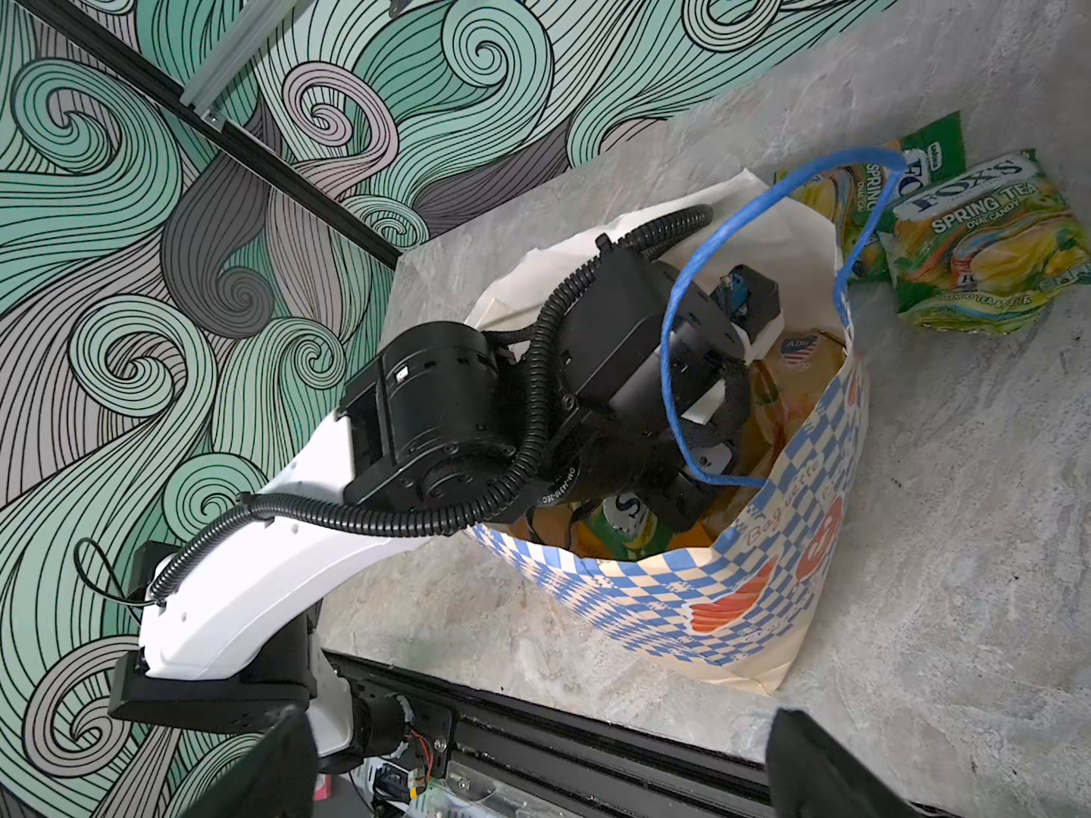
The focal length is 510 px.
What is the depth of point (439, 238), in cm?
97.8
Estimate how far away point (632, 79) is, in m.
0.683
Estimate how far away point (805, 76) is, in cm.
58.6
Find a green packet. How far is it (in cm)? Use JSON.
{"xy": [986, 244], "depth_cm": 38.8}
